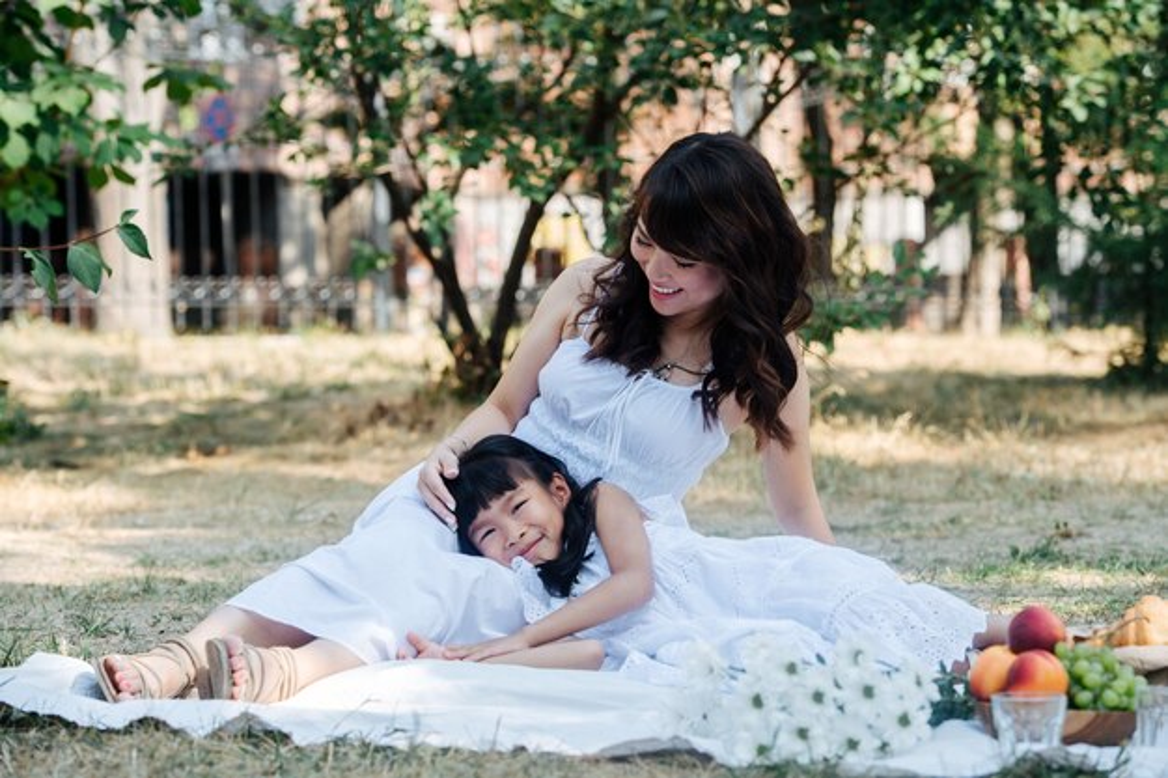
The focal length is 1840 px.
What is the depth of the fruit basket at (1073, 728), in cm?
315.6
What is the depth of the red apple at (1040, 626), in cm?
333.2
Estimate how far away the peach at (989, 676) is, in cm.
325.8
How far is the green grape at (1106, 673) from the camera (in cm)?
316.8
